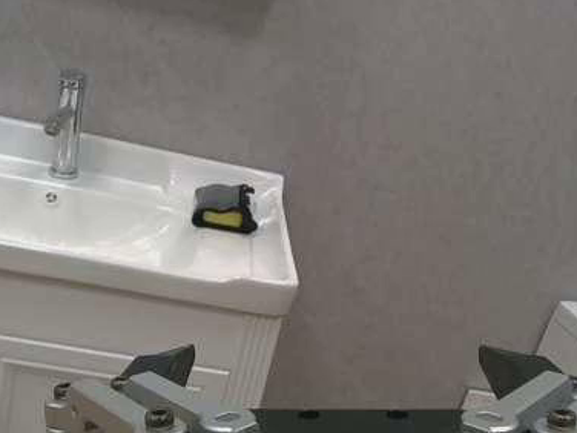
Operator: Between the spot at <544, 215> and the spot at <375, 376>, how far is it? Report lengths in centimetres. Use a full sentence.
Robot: The spot at <375, 376> and the spot at <544, 215> are 48.4 centimetres apart.
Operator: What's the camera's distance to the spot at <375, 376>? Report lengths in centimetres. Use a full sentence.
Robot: From where the picture was taken, the spot at <375, 376> is about 127.8 centimetres away.
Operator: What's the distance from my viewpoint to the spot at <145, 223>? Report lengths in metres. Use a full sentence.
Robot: In this image, the depth of the spot at <145, 223> is roughly 1.004 metres.
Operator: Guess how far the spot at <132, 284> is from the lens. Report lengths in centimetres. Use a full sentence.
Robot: The z-distance from the camera to the spot at <132, 284> is 71.3 centimetres.
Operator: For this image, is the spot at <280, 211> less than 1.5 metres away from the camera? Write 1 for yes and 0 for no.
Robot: 1
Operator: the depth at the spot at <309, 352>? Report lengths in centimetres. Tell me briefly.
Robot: The spot at <309, 352> is at a depth of 125.4 centimetres.
